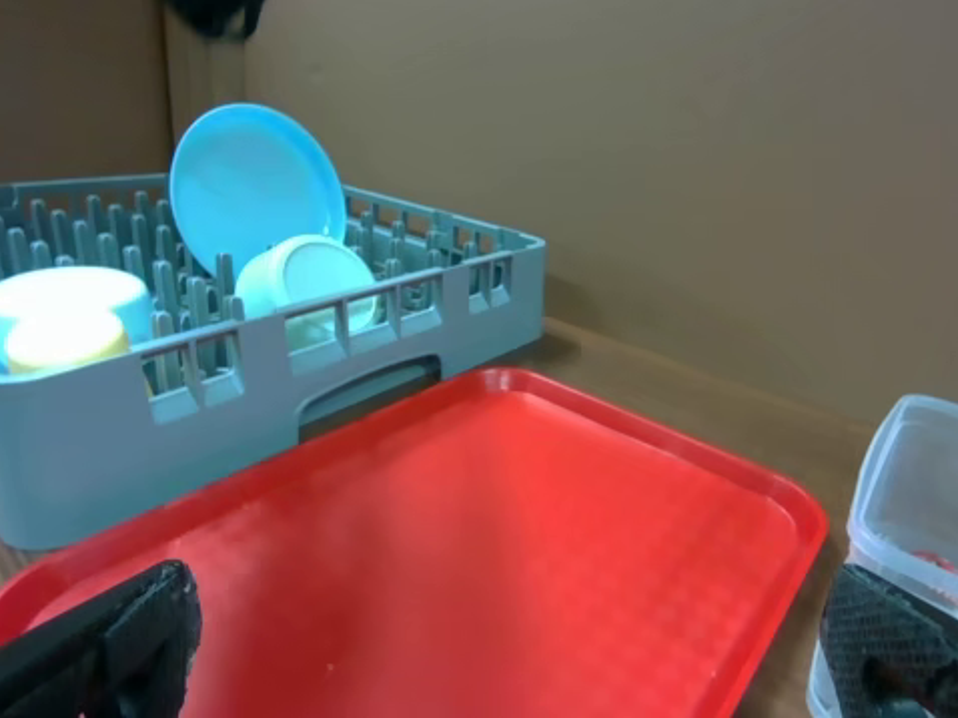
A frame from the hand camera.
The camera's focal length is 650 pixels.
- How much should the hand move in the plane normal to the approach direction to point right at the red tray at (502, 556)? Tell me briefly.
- You'd move 7 mm to the left and 191 mm down.
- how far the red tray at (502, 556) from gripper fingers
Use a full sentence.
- The separation between the fingertips and the red tray measures 292 mm.
